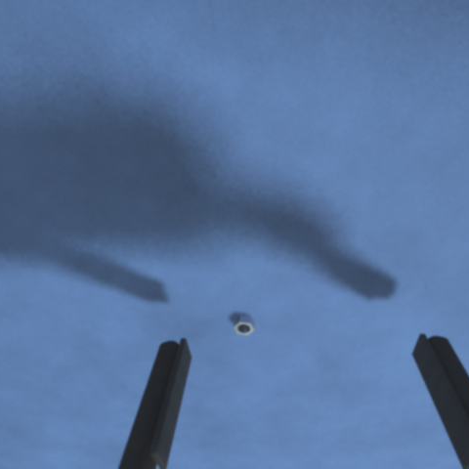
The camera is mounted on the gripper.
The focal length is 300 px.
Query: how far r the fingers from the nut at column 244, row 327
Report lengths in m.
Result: Approx. 0.039 metres.
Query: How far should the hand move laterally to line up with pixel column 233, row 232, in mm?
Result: Left 30 millimetres.
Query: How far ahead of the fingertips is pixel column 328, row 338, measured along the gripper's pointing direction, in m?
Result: Approx. 0.023 metres.
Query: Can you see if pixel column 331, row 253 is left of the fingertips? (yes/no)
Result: No.
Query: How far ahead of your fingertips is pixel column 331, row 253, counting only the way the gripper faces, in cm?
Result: Approx. 2.5 centimetres.
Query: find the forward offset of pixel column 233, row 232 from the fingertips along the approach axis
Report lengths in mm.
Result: Approx. 26 millimetres.
